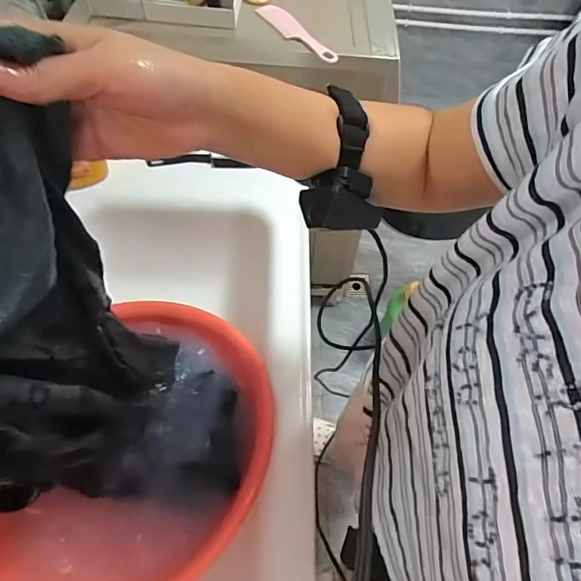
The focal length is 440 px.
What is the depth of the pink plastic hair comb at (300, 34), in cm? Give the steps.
Endpoints: (263, 5), (330, 64)
Real size ≈ 16.2 cm
Size in the image = √((330 − 263)² + (64 − 5)²) = 89 px
Distance from the camera = focal length × real size ÷ size in the image = 440 × 16.2 ÷ 89 = 80.1 cm
